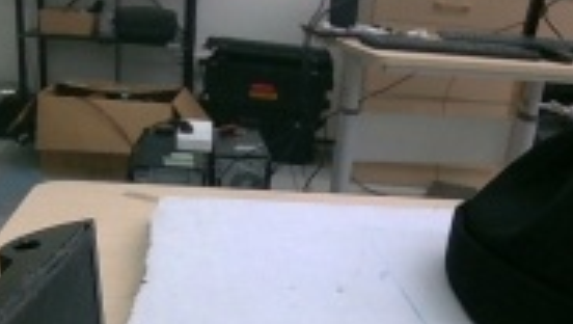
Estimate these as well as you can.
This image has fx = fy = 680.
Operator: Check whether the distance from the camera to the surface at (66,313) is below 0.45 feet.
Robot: yes
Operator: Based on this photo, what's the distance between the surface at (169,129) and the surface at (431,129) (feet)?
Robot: ~2.7 feet
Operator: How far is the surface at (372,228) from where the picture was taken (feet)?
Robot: ~1.4 feet
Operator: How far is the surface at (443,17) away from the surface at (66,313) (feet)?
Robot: ~9.1 feet
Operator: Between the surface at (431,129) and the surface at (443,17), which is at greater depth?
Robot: the surface at (443,17)
